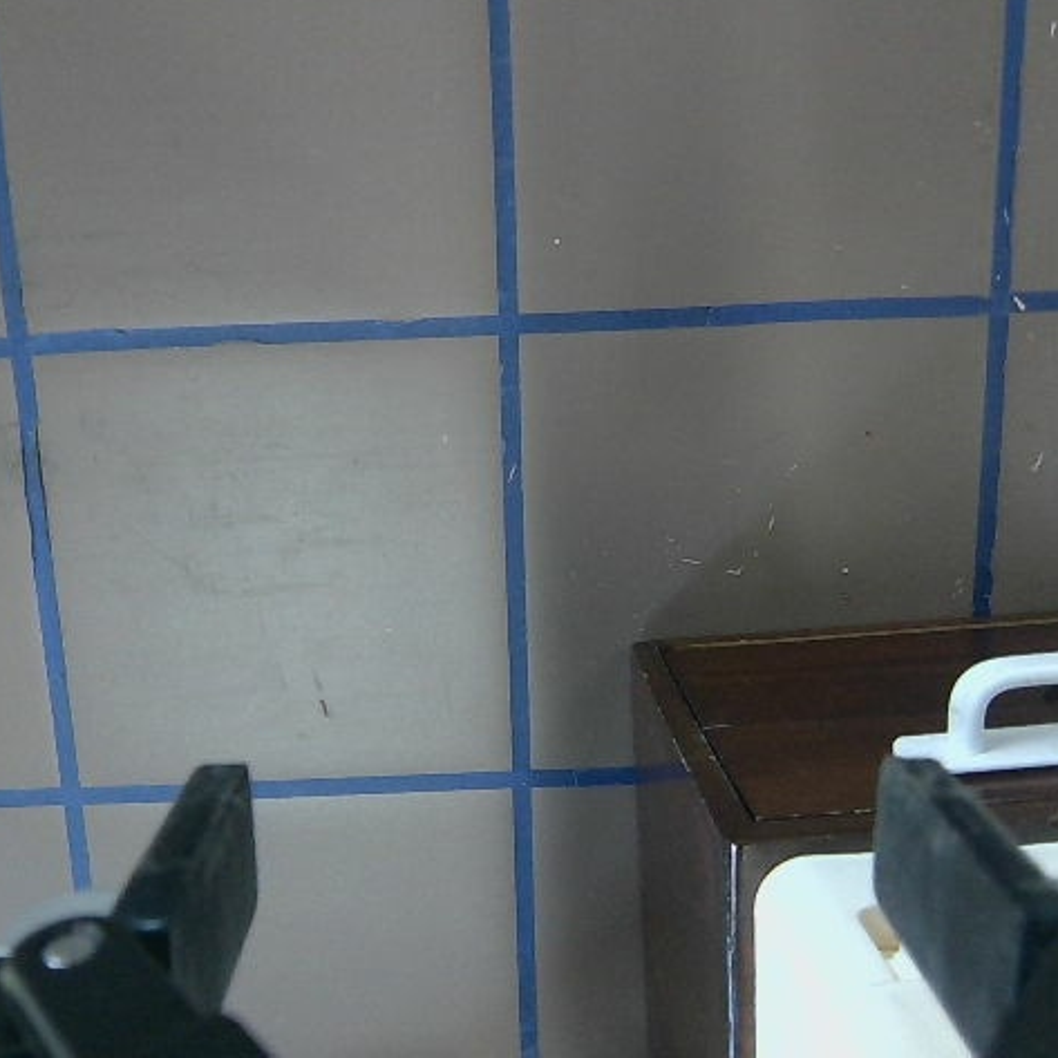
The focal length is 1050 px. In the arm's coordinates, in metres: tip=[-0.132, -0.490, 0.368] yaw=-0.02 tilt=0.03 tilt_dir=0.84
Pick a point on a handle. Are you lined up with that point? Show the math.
Handle: pixel (967, 745)
Going straight down, the gripper lands at: (512, 464)
Offset right in the picture ≈ 0.160 m
Offset up in the picture ≈ -0.083 m
Picture right, in the arm's axes = (cos(yaw), sin(yaw)) = (cos(-0.02), sin(-0.02)) = (1.000, -0.020)
Picture up, in the arm's axes = (-sin(yaw), cos(yaw)) = (0.020, 1.000)
Move = offset right × picture right + offset up × picture up = 0.160 × (1.000, -0.020) + (-0.083) × (0.020, 1.000) = (0.158, -0.086) m
Goal = tip + move = (-0.132, -0.490) + (0.158, -0.086) = (0.026, -0.576) m
Length of the move = √(0.158² + (-0.086)²) = 0.180 m
Lined up (within 0.02 m)? 0.180 ≥ 0.02, so no
